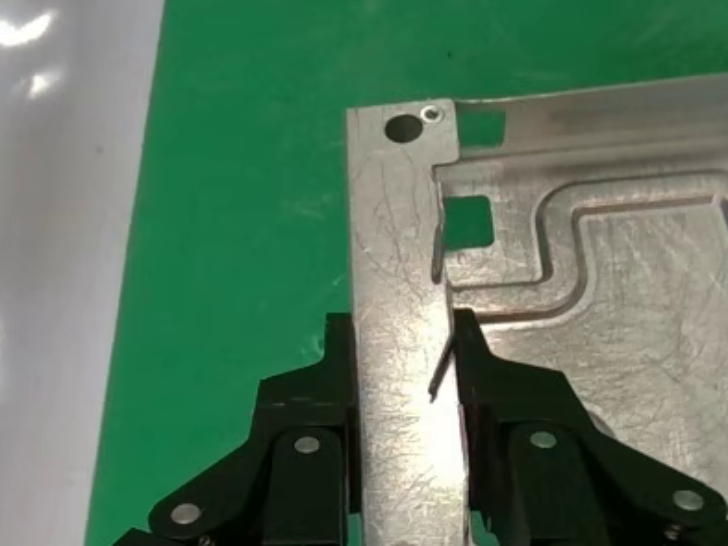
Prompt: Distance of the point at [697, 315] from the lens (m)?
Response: Looks like 0.185 m.

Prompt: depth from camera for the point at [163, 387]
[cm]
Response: I'd estimate 24.3 cm.

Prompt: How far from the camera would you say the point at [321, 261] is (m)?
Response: Maybe 0.238 m.

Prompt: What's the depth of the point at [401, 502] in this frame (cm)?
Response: Estimated at 13.4 cm.

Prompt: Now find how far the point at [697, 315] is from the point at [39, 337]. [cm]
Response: I get 36.1 cm.

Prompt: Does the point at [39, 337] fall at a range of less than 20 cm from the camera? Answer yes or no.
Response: no

